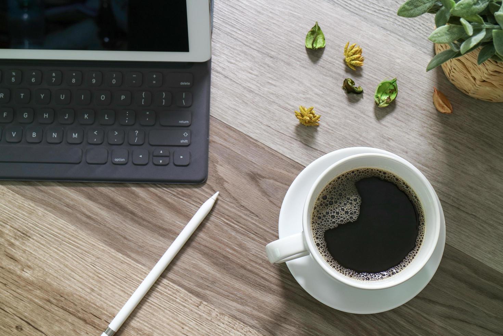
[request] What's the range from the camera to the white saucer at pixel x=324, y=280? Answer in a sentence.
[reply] Relative to the camera, the white saucer at pixel x=324, y=280 sits at a depth of 456 mm.
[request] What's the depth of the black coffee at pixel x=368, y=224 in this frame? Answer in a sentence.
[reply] Seen from the camera, the black coffee at pixel x=368, y=224 lies at a depth of 446 mm.
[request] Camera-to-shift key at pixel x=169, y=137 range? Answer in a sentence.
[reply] In this image, the depth of the shift key at pixel x=169, y=137 is roughly 479 mm.
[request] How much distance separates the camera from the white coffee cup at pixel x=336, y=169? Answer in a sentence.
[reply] The depth of the white coffee cup at pixel x=336, y=169 is 423 mm.
